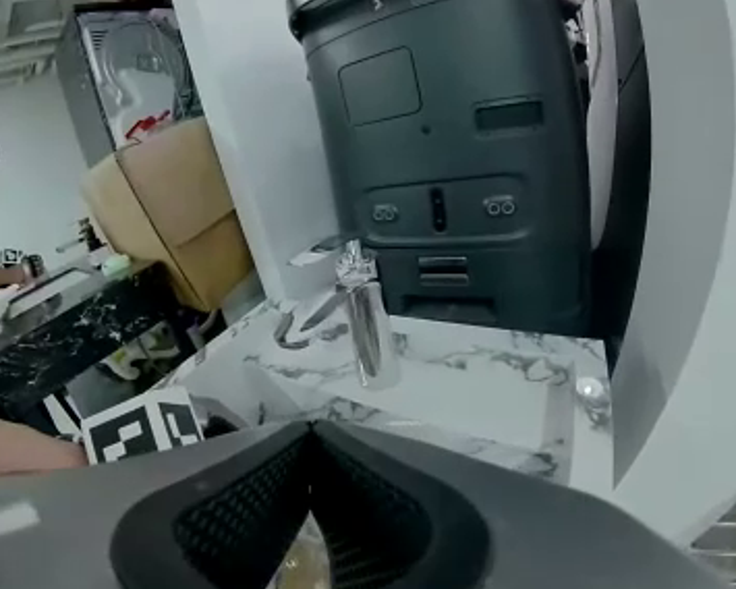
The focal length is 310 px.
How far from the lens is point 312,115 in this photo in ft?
2.694

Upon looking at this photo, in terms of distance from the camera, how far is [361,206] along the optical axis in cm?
67.6

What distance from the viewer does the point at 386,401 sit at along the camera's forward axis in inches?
12.92

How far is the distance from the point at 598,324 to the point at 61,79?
2541mm

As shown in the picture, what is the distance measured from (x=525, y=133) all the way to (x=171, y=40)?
5.583 ft

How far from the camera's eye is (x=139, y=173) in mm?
534

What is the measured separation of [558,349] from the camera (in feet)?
0.955

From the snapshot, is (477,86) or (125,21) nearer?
(477,86)

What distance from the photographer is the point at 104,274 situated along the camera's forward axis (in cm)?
67.7

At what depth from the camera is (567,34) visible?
0.417 m

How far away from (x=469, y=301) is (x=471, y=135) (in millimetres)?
342

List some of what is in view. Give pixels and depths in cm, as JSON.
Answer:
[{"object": "black appliance", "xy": [455, 127], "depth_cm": 51.1}]

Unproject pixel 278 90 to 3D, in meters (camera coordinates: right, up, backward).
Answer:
(-0.222, 0.541, -0.706)

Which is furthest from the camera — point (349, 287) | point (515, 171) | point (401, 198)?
point (401, 198)

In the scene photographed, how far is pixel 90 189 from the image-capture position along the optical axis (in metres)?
0.657

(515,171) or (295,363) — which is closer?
(295,363)

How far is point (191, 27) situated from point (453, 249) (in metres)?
0.784

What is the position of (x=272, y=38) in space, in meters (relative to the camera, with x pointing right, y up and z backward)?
(-0.233, 0.682, -0.653)
